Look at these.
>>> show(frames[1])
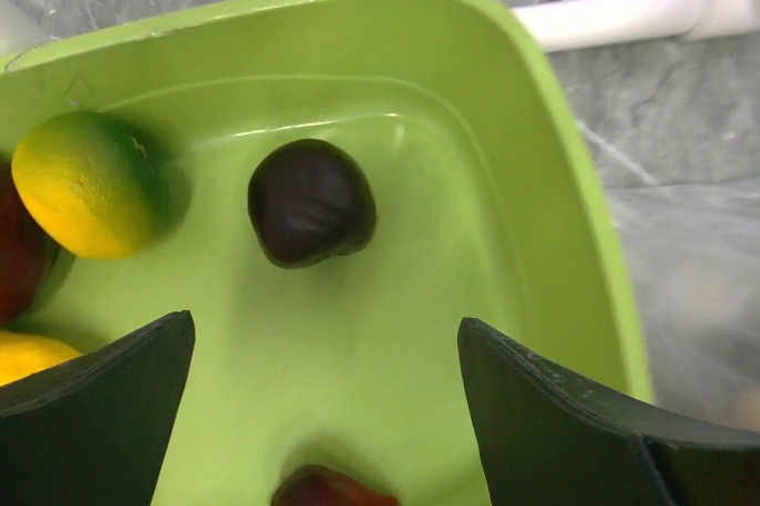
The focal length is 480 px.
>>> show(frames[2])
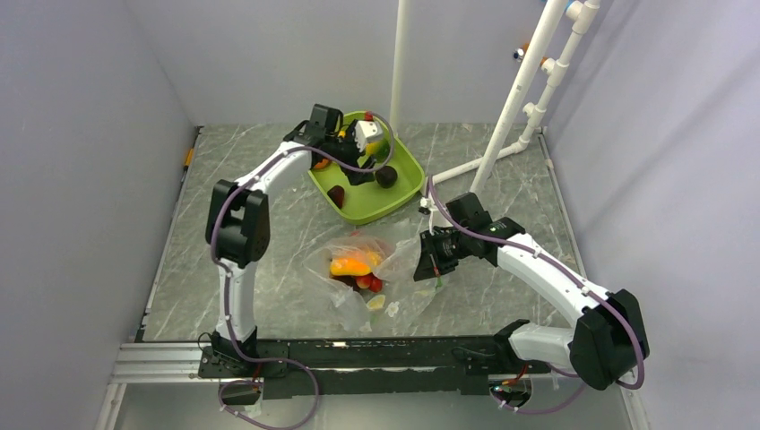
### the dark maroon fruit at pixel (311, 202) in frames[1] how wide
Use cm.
~5.9 centimeters

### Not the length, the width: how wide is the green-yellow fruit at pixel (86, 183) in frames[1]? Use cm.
~5.8 centimeters

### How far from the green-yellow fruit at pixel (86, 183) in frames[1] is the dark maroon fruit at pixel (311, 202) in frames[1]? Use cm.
~10.0 centimeters

